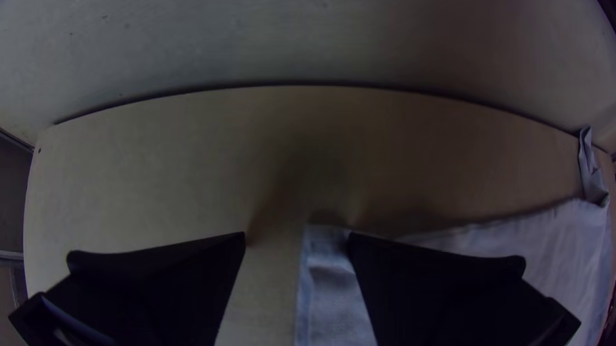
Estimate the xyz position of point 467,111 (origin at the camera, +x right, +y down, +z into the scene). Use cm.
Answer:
(13.4, -5.2, 15.9)

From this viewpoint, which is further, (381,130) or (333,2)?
(381,130)

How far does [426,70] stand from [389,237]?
122 millimetres

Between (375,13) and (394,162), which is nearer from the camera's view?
(375,13)

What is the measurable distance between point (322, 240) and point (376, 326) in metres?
0.055

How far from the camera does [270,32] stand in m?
0.119

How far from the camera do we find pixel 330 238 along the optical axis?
0.397 feet

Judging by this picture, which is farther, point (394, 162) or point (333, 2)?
point (394, 162)

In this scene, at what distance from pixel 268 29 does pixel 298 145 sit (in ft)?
0.240

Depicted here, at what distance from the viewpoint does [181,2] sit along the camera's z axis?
0.285 feet

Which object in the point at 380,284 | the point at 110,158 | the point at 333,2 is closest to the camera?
the point at 380,284

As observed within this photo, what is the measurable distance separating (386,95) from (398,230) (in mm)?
92

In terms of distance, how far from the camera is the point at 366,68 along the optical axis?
0.489ft

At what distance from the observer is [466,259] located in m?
0.052

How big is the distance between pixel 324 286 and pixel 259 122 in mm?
102

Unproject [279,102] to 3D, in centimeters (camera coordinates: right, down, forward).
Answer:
(-1.8, -4.5, 14.4)

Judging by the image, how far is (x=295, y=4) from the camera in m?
0.101

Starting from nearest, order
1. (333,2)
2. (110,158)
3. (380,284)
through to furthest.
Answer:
(380,284)
(333,2)
(110,158)

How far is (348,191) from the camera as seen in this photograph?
0.429 feet

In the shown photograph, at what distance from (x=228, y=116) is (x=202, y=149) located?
0.027 metres

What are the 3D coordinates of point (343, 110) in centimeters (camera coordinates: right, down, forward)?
(2.3, -4.0, 14.6)

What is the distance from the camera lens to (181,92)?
166 millimetres

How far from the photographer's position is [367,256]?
8.9 cm
